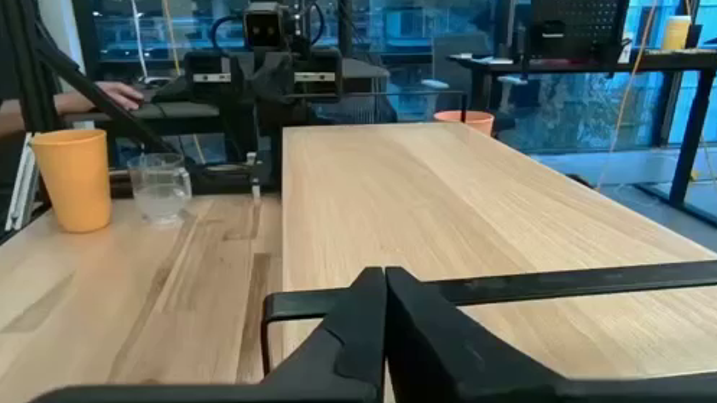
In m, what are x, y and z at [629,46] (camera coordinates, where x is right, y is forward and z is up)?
(1.368, 2.383, 0.780)

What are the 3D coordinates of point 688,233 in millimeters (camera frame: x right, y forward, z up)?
(1891, 2702, -182)

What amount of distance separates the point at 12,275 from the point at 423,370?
22.68 inches

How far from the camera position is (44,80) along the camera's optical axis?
65.3 centimetres

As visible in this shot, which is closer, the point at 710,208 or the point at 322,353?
the point at 322,353

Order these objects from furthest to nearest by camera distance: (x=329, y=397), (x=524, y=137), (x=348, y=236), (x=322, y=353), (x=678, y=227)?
(x=524, y=137) > (x=678, y=227) > (x=348, y=236) > (x=322, y=353) > (x=329, y=397)

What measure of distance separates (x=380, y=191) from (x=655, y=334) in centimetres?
18.2

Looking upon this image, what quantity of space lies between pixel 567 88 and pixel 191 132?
3716 mm

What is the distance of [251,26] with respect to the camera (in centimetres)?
56.5

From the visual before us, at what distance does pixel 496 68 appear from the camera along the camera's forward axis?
239.1 cm

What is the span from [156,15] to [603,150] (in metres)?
3.950

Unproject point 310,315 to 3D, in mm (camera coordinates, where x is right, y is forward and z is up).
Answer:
(-14, 132, -32)

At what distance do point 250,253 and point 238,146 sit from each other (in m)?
0.666

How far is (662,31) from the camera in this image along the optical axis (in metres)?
2.695

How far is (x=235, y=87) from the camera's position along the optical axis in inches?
22.44

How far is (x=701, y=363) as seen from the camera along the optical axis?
15.4 centimetres

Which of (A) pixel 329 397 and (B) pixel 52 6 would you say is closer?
(A) pixel 329 397

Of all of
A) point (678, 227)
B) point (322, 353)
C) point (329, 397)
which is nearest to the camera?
point (329, 397)

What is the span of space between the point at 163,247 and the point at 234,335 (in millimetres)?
216

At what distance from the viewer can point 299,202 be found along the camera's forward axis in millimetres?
293

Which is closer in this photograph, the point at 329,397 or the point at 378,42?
the point at 329,397

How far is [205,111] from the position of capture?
3.779 feet

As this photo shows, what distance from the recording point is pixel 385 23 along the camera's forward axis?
3.591m
